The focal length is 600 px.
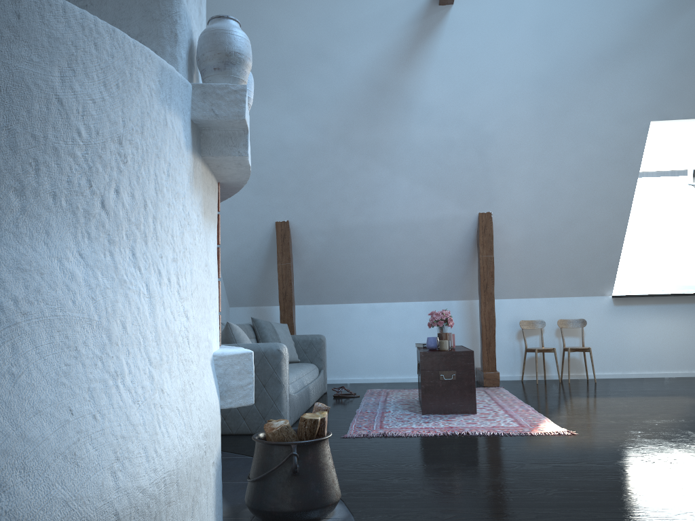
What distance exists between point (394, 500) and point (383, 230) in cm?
437

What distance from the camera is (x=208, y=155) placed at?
2.19m

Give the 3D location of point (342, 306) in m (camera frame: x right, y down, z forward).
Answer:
(-0.06, 0.56, 7.31)

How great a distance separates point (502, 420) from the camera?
434cm

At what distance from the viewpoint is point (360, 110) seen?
589 centimetres

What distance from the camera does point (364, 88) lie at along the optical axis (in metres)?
5.76

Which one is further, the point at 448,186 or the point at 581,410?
the point at 448,186

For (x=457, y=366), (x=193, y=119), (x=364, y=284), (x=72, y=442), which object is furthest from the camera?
(x=364, y=284)

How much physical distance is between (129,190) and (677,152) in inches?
275

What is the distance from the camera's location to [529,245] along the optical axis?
670cm

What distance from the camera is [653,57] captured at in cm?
546

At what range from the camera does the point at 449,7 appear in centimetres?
530

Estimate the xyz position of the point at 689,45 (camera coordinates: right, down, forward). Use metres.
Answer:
(3.07, -1.93, 5.39)

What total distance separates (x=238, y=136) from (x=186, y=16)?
1.50 ft

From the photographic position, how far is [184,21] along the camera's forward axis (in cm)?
213

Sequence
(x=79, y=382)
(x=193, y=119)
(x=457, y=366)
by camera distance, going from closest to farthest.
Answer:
(x=79, y=382) → (x=193, y=119) → (x=457, y=366)

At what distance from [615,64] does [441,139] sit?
66.9 inches

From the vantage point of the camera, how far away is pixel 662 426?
399cm

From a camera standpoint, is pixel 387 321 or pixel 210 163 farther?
pixel 387 321

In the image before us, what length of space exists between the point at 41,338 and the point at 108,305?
23 centimetres

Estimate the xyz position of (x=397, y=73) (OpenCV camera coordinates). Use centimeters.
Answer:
(47, -176, 566)

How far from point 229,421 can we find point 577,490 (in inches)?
91.9
